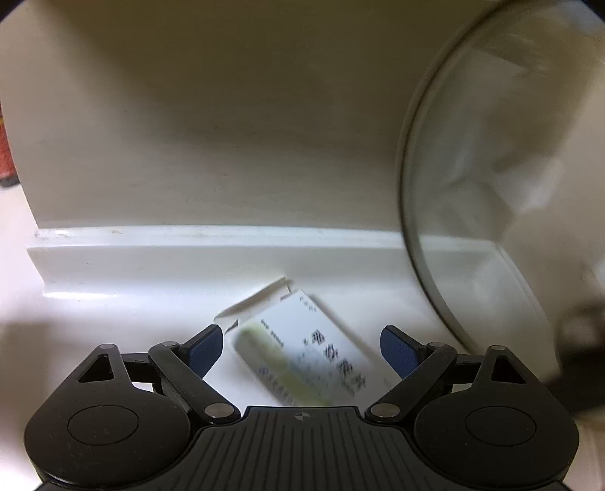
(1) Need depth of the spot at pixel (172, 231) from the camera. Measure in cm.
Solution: 18.2 cm
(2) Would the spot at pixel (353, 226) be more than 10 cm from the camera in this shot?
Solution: Yes
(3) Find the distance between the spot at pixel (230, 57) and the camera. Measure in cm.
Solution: 11.6 cm
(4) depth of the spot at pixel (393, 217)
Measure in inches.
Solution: 9.0 in
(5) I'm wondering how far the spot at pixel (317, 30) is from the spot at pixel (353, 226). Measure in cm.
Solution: 15.1 cm
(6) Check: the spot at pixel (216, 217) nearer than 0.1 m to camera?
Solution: No
